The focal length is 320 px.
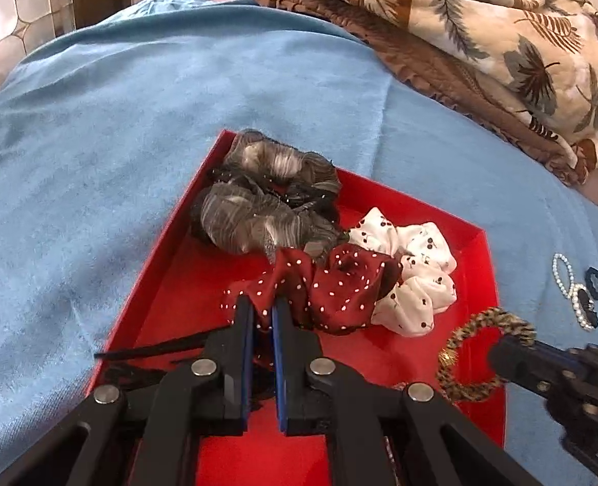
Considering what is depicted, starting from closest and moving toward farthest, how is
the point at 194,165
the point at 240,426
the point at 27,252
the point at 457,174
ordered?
the point at 240,426 → the point at 27,252 → the point at 194,165 → the point at 457,174

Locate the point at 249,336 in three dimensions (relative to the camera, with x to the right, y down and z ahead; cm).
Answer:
(-1.5, 2.9, 9.6)

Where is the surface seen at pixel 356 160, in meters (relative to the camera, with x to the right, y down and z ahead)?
(0.058, -0.080, 0.298)

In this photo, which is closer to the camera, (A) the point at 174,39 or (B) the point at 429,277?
(B) the point at 429,277

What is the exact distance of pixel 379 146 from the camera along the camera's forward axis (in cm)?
32.3

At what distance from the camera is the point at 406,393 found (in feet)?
0.227

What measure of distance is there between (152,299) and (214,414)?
11.4cm

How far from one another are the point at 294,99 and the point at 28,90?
32.4 cm

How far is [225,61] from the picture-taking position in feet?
1.156

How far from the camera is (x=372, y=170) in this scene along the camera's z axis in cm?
29.5

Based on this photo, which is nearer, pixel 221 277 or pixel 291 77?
pixel 221 277

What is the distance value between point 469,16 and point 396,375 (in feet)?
1.742

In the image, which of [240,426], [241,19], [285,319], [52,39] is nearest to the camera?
[240,426]

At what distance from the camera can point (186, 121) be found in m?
0.264

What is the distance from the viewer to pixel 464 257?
0.856ft

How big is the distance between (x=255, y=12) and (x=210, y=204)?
0.429 m

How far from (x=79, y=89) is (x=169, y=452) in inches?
14.48

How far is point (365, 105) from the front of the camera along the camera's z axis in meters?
0.369

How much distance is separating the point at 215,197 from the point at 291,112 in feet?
0.695

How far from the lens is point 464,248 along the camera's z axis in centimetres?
26.2

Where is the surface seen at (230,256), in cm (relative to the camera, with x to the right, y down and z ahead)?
(-4.3, 0.9, 19.7)

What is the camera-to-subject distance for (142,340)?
0.150 metres

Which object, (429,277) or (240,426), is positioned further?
(429,277)
